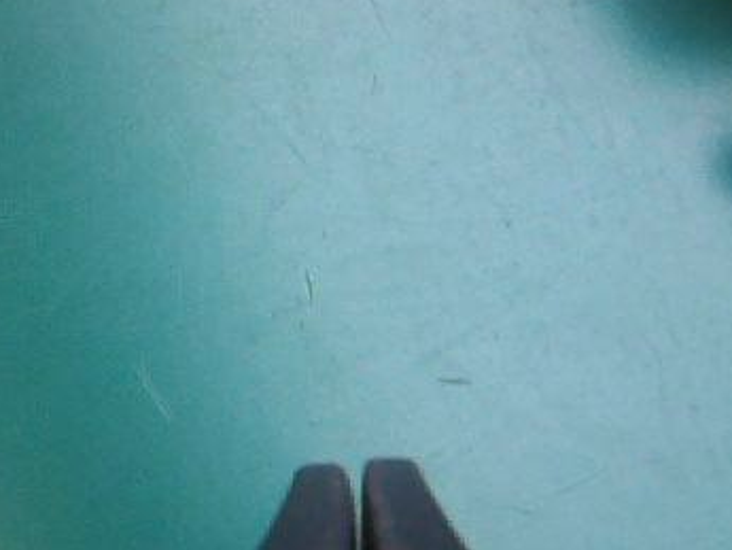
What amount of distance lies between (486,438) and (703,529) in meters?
0.064

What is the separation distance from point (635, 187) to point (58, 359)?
0.180 m

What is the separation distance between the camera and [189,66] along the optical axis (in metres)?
0.330

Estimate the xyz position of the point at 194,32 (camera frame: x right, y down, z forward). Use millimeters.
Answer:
(-55, -77, 334)

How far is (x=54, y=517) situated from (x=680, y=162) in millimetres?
212

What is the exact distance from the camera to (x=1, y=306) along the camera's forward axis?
12.09 inches

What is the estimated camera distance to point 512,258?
31.5 centimetres

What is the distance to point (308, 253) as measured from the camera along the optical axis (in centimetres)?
31.3

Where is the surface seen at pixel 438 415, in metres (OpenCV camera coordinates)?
(0.021, 0.040, 0.301)

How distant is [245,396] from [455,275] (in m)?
0.071

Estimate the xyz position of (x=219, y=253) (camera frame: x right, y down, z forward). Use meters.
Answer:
(-0.044, -0.006, 0.313)

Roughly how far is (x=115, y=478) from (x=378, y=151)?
4.89 inches

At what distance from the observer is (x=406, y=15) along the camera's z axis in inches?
13.26

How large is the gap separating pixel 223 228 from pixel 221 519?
8.5 centimetres

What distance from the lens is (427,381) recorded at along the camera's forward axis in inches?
11.95

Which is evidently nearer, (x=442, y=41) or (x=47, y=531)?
(x=47, y=531)

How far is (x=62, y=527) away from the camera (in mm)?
290

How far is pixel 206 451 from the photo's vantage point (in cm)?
29.6

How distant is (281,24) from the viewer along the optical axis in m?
0.335
